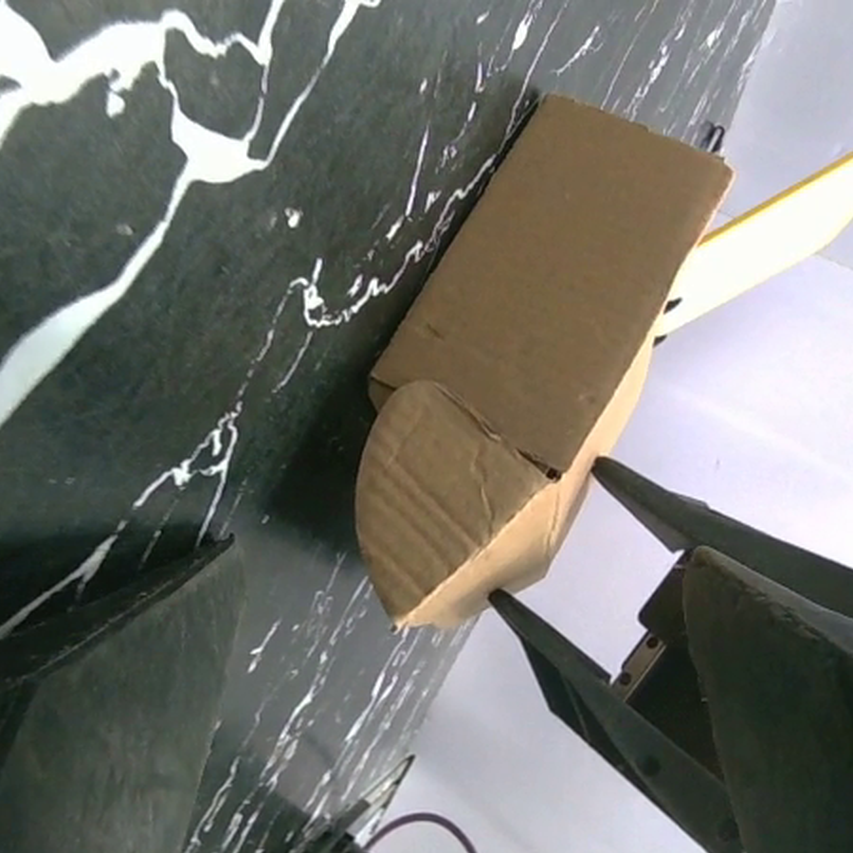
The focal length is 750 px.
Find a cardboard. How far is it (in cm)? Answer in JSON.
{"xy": [508, 380], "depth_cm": 16.8}
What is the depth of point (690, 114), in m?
0.46
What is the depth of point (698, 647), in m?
0.14
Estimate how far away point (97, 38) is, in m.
0.07
